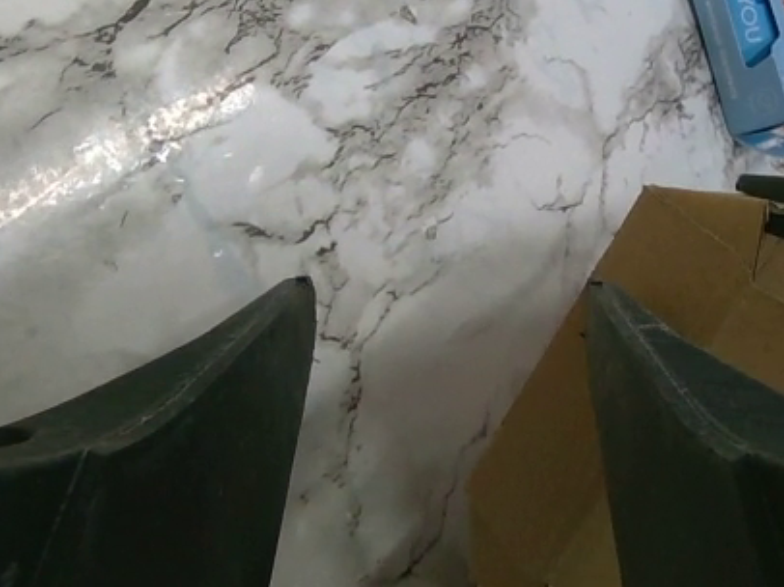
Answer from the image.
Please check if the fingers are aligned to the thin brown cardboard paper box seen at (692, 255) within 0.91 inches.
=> No.
